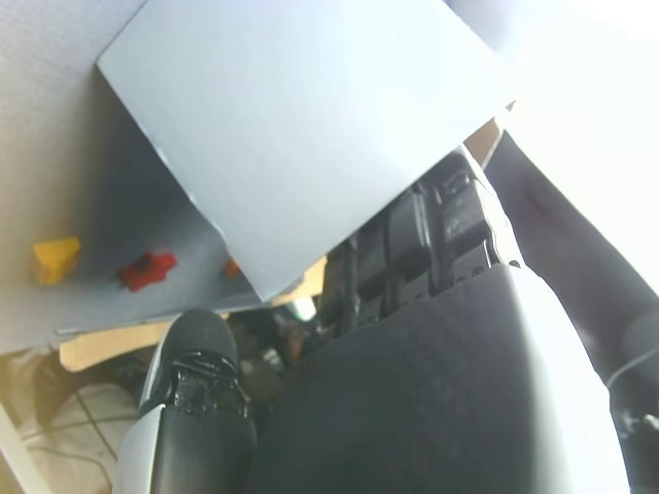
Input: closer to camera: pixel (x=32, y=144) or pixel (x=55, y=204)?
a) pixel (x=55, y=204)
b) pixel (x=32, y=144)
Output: b)
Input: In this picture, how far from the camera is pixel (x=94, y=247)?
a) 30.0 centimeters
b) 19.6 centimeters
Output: a)
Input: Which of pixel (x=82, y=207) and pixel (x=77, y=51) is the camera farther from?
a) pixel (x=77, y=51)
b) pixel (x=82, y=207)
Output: b)
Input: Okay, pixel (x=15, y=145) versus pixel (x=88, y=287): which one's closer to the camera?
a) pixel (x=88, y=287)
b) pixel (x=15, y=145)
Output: b)
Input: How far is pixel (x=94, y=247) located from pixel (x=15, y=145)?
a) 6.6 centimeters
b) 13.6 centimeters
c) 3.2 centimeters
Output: b)
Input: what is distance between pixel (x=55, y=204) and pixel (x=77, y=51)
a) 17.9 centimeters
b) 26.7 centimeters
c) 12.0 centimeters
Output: c)
